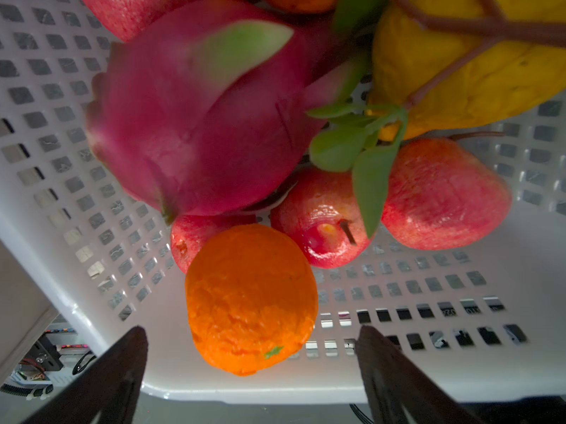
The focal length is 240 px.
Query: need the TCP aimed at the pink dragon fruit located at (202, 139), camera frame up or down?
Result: Up.
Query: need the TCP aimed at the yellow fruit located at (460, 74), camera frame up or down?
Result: Up.
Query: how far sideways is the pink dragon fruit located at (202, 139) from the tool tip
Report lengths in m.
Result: Left: 0.016 m.
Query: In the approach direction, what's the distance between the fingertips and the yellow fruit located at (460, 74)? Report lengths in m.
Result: Approximately 0.023 m.
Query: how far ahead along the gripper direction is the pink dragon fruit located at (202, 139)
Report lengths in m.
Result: Approximately 0.024 m.
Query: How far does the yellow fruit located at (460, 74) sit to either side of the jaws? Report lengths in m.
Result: Right: 0.068 m.
